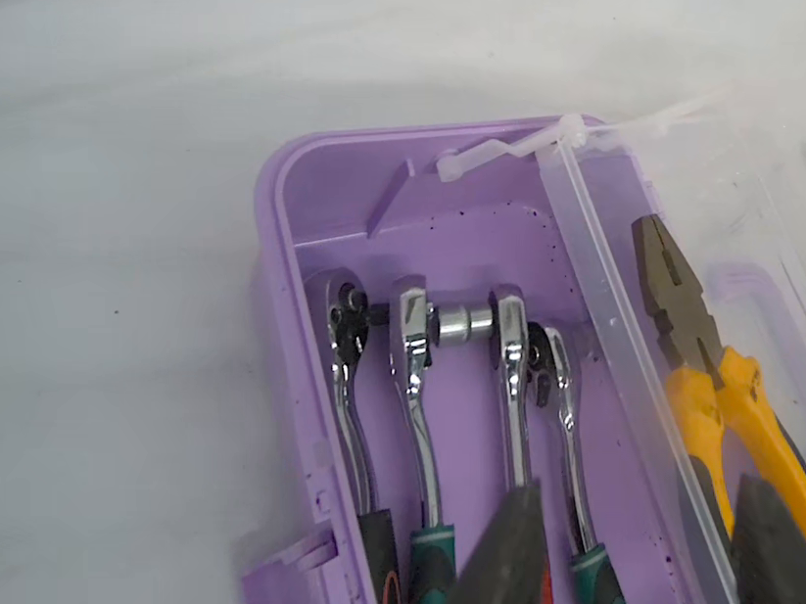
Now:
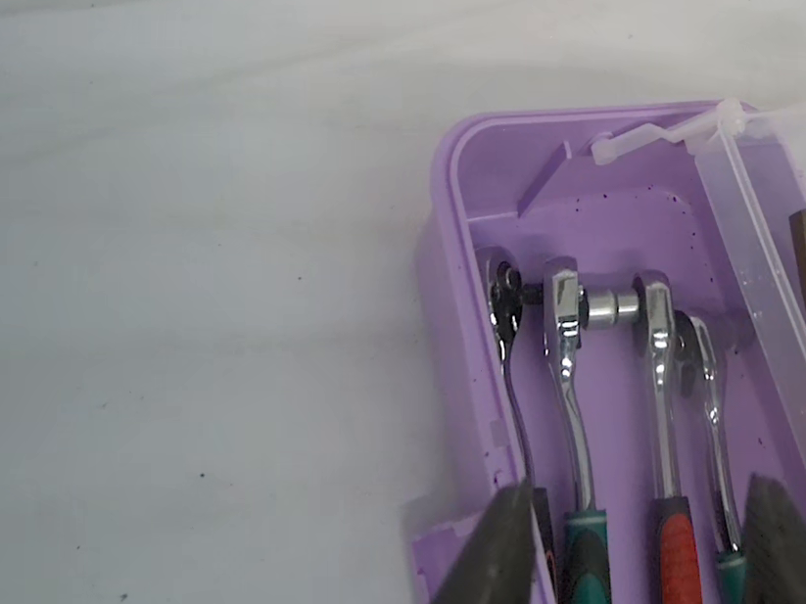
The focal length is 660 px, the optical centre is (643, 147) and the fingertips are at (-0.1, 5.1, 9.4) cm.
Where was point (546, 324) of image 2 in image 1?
[393, 344]
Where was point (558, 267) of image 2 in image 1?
[406, 286]
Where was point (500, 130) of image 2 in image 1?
[335, 150]
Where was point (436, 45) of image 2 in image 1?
[279, 65]
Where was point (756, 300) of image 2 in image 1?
[595, 305]
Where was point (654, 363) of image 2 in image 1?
[508, 375]
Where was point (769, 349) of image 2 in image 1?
[610, 353]
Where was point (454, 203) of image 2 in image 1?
[279, 225]
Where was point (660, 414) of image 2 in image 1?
[514, 426]
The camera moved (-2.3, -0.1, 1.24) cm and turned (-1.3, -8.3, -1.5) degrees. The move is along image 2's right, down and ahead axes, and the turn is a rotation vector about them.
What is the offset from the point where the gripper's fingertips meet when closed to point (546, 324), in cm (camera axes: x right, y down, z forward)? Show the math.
Match in image 1: (393, 344)
Lens distortion: small
Without the rotation = (393, 344) rotated by (1.3, 8.3, 1.5) degrees = (494, 315)
Shift in x = 494 − 546 = -52 px
Pixels from centre = 494 − 643 = -149 px
Depth = (focal length × move right − pixels from centre × move ahead) / shift = (660 × (-2.3) − (-149) × 1.24) / (-52) = (-1518 − (-184.76)) / (-52) = -1333.24 / (-52) = 25.6 cm
Right of the camera ≈ -3.8 cm
Down from the camera ≈ 6.4 cm
Offset = (right, down, depth) − fingertips = (-3.8, 6.4, 25.6) − (-0.1, 5.1, 9.4) = (-3.7, 1.3, 16.2) cm
Would the fingertips close on that exact spot? no
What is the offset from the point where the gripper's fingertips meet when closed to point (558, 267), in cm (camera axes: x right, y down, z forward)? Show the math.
Match in image 1: (406, 286)
Lens distortion: small
Without the rotation = (406, 286) rotated by (1.3, 8.3, 1.5) degrees = (507, 260)
Shift in x = 507 − 558 = -51 px
Pixels from centre = 507 − 643 = -136 px
Depth = (focal length × move right − pixels from centre × move ahead) / shift = (660 × (-2.3) − (-136) × 1.24) / (-51) = (-1518 − (-168.64)) / (-51) = -1349.36 / (-51) = 26.5 cm
Right of the camera ≈ -3.4 cm
Down from the camera ≈ 4.5 cm
Offset = (right, down, depth) − fingertips = (-3.4, 4.5, 26.5) − (-0.1, 5.1, 9.4) = (-3.3, -0.6, 17.1) cm
Would the fingertips close on that exact spot? no
